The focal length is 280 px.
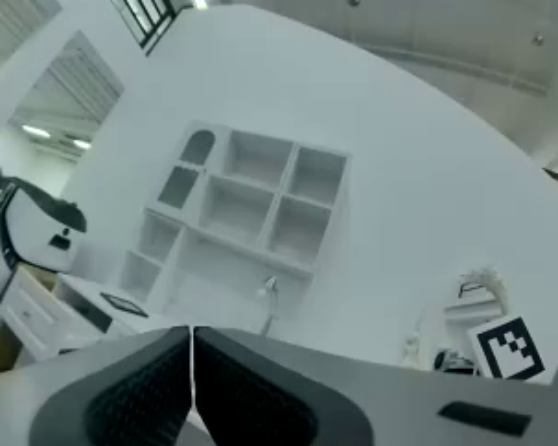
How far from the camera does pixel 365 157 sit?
170.9 cm

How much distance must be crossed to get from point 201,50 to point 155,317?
230.1 centimetres

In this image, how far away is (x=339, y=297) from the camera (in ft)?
4.839

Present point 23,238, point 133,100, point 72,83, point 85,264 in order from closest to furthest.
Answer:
point 23,238
point 85,264
point 133,100
point 72,83

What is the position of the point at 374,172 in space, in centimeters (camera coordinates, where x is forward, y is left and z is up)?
(167.7, -57.3, 28.7)

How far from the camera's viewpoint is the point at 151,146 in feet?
6.167

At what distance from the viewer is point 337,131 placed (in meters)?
1.773

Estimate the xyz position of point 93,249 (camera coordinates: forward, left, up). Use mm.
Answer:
(1643, 1267, -221)

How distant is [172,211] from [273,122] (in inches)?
36.61

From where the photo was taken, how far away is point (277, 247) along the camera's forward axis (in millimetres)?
1511

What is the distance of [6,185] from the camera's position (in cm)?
109.6

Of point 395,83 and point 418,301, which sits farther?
point 395,83

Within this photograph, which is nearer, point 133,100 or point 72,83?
point 133,100

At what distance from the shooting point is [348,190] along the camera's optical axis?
1.652 metres

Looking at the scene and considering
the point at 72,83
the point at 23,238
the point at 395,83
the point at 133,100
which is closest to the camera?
the point at 23,238

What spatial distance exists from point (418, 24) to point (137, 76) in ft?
15.341

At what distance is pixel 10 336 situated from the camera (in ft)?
2.865

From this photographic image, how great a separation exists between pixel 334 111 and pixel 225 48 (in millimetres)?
1199

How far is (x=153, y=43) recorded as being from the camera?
238.1cm

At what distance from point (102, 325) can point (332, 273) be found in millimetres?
1157

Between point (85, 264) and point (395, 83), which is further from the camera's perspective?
point (395, 83)

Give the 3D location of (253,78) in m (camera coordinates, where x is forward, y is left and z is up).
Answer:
(1.999, 0.153, 1.118)

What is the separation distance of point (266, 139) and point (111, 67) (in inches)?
66.48
